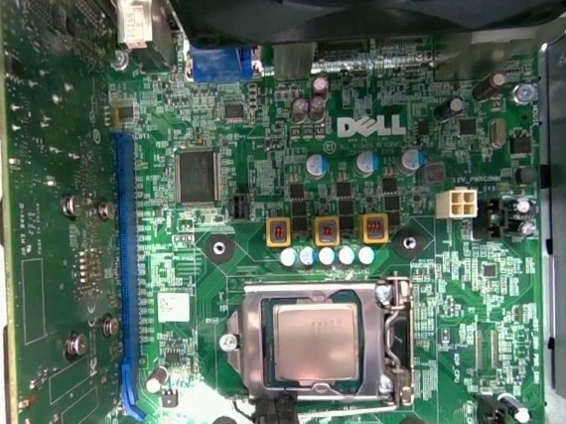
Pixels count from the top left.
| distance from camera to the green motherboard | 15.4cm |
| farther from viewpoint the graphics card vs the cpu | the cpu |
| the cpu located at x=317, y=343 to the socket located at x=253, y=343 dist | 2.5cm |
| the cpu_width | 3.2cm |
